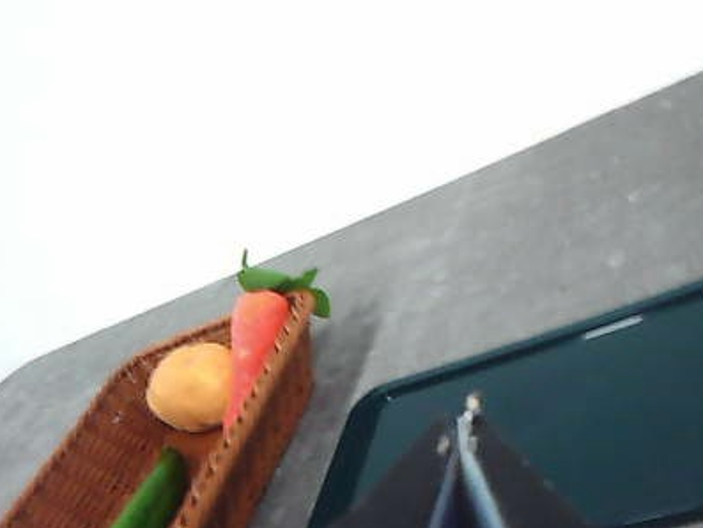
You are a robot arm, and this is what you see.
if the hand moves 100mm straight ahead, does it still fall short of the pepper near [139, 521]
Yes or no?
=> yes
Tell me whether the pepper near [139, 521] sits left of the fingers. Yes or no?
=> yes
